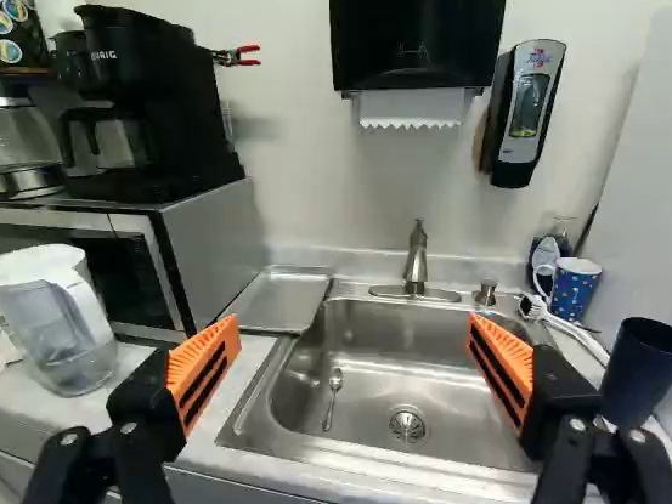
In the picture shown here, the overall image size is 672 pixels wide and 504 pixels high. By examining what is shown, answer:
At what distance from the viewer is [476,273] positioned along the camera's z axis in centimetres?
84.0

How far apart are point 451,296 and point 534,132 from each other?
17.45 inches

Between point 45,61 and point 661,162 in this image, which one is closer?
point 661,162

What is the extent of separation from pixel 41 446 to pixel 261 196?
734 mm

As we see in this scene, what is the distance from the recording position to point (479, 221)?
805 millimetres

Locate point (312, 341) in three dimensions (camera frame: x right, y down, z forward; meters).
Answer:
(-0.059, 0.232, 0.744)

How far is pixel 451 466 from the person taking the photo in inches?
16.11

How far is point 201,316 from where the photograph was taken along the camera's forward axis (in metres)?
0.664

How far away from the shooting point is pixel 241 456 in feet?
1.469

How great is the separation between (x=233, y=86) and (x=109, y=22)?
35.2 centimetres

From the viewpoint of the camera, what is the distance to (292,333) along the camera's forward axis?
2.253 ft

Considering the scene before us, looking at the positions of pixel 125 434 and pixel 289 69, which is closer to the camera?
pixel 125 434

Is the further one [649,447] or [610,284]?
[610,284]

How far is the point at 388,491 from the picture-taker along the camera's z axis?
15.41 inches

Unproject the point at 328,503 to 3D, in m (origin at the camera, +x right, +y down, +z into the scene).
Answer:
(-0.011, 0.368, 0.416)

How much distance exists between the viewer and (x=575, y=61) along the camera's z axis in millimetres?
601

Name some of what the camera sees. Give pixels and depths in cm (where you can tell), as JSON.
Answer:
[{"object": "flat metal tray", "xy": [281, 301], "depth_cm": 79.8}, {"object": "soap dispenser", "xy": [528, 111], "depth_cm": 59.7}, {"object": "faucet", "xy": [418, 261], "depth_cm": 75.9}, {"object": "water pitcher", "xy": [54, 317]}, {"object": "dark blue cup", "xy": [645, 371], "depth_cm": 38.8}, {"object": "paper towel dispenser", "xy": [418, 24], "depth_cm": 48.1}]

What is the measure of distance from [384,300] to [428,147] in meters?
0.430
